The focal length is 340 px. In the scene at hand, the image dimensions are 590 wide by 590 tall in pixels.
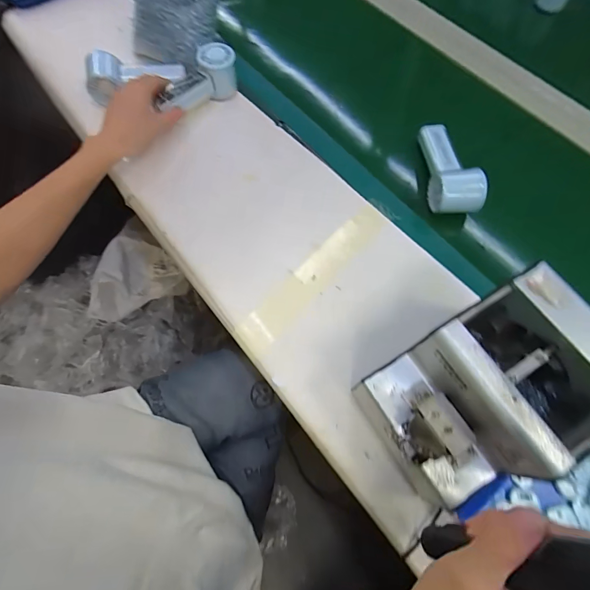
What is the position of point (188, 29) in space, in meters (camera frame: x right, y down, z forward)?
(-0.161, -0.402, 0.519)

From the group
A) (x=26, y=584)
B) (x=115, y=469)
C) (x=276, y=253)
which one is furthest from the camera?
(x=276, y=253)

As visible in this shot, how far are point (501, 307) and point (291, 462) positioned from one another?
3.002 feet

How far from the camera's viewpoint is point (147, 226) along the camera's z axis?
1.591ft

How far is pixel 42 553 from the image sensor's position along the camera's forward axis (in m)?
0.252

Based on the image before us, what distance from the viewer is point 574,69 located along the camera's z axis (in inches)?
30.53

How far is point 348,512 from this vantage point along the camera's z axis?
37.15 inches

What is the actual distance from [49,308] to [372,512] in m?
1.164

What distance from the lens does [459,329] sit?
267mm

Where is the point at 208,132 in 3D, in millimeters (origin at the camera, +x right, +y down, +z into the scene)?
(-140, -262, 552)

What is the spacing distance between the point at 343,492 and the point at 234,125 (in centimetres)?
95.6

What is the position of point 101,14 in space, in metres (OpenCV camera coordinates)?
(-0.358, -0.519, 0.635)

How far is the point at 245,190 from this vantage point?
0.524 meters

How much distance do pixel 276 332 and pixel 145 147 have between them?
318 mm

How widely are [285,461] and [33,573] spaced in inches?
35.07

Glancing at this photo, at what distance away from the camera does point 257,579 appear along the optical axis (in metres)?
0.454

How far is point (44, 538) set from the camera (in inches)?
10.17

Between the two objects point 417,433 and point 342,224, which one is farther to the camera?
point 342,224

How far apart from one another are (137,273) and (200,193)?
74.3cm

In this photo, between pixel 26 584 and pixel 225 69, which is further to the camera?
pixel 225 69

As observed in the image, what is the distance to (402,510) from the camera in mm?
345

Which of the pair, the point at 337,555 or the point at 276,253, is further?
the point at 337,555

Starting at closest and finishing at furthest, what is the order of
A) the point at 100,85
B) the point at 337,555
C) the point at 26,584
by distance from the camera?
1. the point at 26,584
2. the point at 100,85
3. the point at 337,555
